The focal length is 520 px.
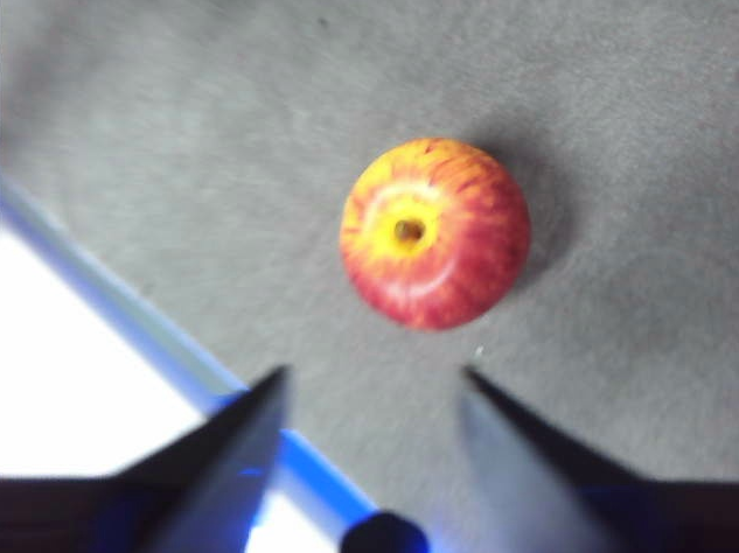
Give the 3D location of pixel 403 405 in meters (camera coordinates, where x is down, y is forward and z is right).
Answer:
(0.064, 0.259, 0.017)

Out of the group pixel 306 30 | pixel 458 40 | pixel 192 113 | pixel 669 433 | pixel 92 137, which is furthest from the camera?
pixel 92 137

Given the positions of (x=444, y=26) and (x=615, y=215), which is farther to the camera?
(x=444, y=26)

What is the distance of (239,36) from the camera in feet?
0.974

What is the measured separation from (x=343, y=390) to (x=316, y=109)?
0.148 meters

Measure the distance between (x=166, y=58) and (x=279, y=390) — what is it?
0.272 meters

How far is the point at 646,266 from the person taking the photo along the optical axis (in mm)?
223

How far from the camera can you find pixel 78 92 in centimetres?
33.7

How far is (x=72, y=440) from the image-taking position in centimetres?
33.0

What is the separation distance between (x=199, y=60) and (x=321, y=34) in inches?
3.06

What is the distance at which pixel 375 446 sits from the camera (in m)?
0.263

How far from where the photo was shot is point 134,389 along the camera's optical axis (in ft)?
1.034

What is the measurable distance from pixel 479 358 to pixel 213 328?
14.9 centimetres

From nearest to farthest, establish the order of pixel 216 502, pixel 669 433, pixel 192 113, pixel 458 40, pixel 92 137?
pixel 216 502 → pixel 669 433 → pixel 458 40 → pixel 192 113 → pixel 92 137

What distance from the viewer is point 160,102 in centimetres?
31.5

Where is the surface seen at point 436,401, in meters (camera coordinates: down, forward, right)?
(0.061, 0.253, 0.032)

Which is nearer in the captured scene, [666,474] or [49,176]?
[666,474]

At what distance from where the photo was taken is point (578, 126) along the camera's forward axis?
23.4cm

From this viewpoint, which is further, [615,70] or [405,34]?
[405,34]

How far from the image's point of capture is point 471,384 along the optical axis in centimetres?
11.8

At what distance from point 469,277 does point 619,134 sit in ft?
0.343

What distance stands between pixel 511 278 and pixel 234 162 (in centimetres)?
17.6

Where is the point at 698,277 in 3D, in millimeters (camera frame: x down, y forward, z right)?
(0, 216, 136)
